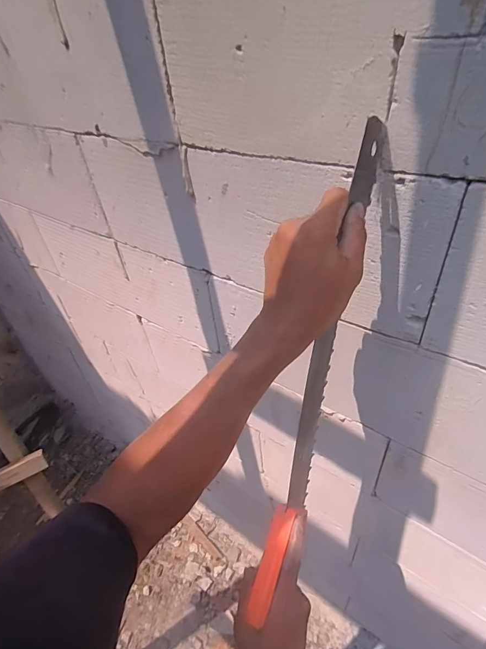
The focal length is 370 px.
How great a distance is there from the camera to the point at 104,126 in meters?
0.561

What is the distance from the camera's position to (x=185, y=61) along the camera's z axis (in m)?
0.424

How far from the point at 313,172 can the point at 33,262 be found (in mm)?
952

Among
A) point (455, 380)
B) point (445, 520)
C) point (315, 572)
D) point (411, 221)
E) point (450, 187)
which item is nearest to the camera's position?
point (450, 187)

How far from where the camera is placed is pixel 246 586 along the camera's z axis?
0.411 m

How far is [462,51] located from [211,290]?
1.444 feet

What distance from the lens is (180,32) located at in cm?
40.7

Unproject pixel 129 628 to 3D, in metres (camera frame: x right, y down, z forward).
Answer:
(-0.382, 1.024, 1.205)

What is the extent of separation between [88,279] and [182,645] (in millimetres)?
1197

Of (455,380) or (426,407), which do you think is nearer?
(455,380)

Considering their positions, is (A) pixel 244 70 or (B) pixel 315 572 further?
(B) pixel 315 572

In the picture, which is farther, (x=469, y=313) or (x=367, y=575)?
(x=367, y=575)

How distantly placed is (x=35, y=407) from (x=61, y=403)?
0.233 meters

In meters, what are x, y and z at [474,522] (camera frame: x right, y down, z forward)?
(0.355, 0.305, 0.571)

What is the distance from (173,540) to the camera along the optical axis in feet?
4.636

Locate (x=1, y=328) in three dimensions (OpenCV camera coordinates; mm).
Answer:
(-1080, 18, 1637)

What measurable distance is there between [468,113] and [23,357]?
2.021 meters

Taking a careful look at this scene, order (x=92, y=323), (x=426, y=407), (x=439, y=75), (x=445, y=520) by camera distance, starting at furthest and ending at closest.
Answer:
(x=92, y=323), (x=445, y=520), (x=426, y=407), (x=439, y=75)

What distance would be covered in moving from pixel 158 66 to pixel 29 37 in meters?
0.252

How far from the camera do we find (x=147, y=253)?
0.696 meters

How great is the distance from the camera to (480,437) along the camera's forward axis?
0.474 m

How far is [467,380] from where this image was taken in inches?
17.35

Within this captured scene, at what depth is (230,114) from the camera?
1.407ft
